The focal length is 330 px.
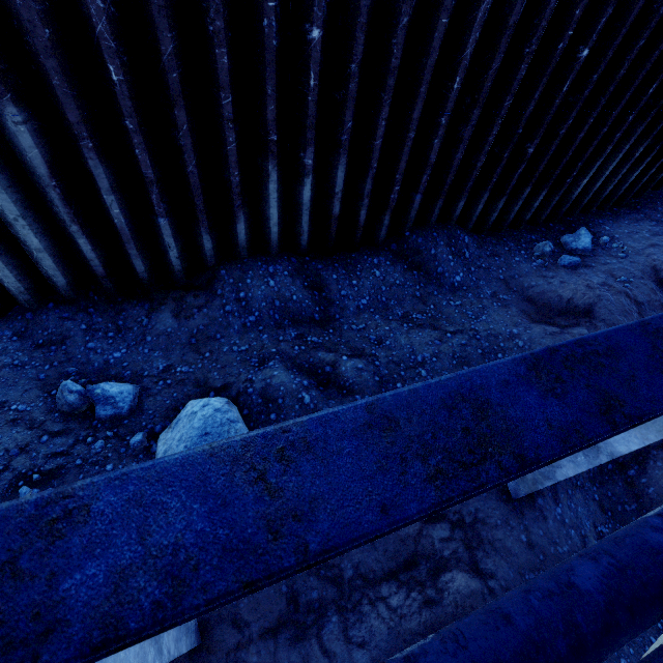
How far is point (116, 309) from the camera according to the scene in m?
4.98

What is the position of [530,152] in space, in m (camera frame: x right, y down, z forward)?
(3.44, -3.09, 5.73)

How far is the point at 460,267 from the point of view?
20.5 feet

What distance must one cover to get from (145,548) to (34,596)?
0.19 m

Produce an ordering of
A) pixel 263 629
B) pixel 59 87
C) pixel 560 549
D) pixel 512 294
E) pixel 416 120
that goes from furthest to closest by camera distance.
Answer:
pixel 512 294, pixel 560 549, pixel 416 120, pixel 263 629, pixel 59 87

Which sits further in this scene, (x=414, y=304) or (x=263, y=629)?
(x=414, y=304)

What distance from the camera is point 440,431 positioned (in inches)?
37.3

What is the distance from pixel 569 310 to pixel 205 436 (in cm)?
667

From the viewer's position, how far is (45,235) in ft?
13.6

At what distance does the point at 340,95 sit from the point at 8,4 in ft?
10.1

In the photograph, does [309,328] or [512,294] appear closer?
[309,328]

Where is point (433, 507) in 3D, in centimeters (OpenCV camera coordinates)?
(25, 43, 82)

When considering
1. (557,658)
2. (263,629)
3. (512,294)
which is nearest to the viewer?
(557,658)

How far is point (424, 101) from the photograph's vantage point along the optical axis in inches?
174

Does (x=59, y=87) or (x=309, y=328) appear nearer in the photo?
(x=59, y=87)

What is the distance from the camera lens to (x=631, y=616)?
117 inches

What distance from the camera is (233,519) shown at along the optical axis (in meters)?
0.75

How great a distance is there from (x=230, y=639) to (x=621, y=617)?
3.86 m

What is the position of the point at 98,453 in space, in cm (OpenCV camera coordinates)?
(-275, 144, 391)

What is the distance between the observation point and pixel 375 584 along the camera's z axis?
4.06 metres

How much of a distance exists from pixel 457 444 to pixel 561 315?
6.72 meters

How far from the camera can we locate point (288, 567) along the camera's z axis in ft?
2.34

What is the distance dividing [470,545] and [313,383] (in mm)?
3036
